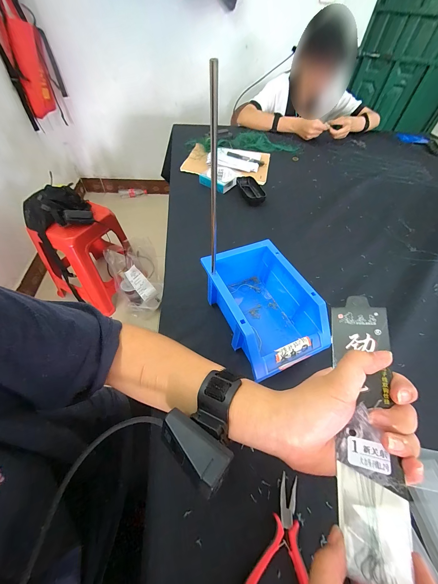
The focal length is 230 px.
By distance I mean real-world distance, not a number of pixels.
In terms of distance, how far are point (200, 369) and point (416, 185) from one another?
0.88m

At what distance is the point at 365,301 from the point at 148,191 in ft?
6.42

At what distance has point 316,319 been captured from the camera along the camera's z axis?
316 mm

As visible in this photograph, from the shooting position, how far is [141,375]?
0.26 meters

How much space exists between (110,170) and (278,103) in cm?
133.6

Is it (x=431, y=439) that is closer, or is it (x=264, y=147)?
(x=431, y=439)

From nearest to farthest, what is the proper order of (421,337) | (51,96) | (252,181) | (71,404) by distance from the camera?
1. (71,404)
2. (421,337)
3. (252,181)
4. (51,96)

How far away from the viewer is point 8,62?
1.14 m

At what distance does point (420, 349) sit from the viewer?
0.36 m

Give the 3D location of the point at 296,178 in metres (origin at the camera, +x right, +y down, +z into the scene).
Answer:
(0.230, -0.337, 0.678)

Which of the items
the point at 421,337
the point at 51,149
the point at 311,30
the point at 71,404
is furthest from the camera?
the point at 51,149

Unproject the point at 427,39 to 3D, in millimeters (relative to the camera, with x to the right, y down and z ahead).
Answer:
(1273, -1539, 1386)

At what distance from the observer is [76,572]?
27.7 centimetres

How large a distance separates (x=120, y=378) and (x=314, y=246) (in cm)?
45.2

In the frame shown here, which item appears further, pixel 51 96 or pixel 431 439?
pixel 51 96

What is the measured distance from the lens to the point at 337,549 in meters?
0.17

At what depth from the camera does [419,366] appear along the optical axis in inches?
13.48

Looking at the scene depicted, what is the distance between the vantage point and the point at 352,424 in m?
0.20

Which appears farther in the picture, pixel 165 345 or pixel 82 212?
pixel 82 212

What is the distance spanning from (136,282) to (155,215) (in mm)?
1057

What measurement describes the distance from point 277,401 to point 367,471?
0.273 feet

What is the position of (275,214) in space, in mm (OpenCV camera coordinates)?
(143, -196, 573)

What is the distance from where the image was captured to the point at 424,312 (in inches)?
15.77
